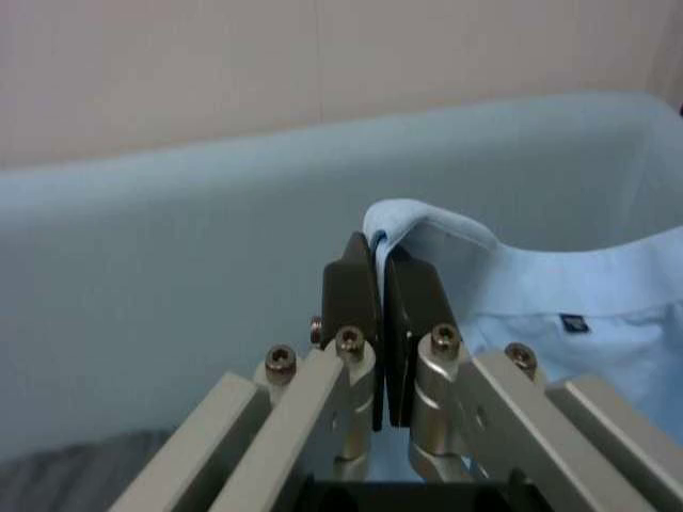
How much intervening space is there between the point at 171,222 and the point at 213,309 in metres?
0.12

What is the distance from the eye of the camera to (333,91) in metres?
0.60

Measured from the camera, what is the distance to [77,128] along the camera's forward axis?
1.751 feet

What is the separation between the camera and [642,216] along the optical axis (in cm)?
62.0

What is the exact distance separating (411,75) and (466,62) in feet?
0.35

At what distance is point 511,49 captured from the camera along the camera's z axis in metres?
0.63

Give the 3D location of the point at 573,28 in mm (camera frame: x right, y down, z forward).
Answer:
(438, -323, 641)

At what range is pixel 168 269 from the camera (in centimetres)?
49.7

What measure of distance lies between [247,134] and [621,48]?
73.3 cm

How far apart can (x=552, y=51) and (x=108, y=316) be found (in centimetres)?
83.4

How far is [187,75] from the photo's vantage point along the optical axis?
540 mm

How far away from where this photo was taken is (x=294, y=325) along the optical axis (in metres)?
0.58

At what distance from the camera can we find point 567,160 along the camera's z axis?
57.4 centimetres

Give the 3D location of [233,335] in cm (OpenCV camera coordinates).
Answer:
(-17.0, 9.2, 55.5)
